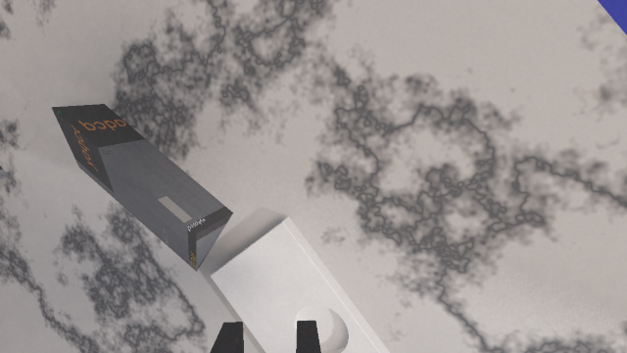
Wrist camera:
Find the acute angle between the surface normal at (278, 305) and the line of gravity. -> 0°
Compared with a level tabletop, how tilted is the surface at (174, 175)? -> 90°
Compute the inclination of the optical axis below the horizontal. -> 66°
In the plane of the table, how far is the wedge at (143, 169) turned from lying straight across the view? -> 34°
